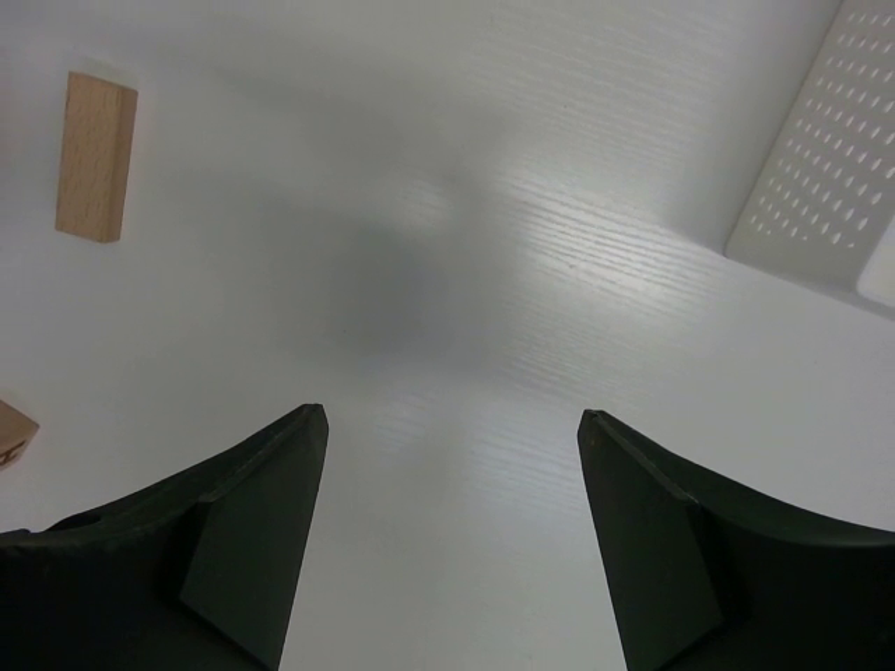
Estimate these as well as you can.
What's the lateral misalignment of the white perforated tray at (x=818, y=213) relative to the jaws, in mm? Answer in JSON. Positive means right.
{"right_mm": 143}
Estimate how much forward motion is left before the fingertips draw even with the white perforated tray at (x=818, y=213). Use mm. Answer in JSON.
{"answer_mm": 93}
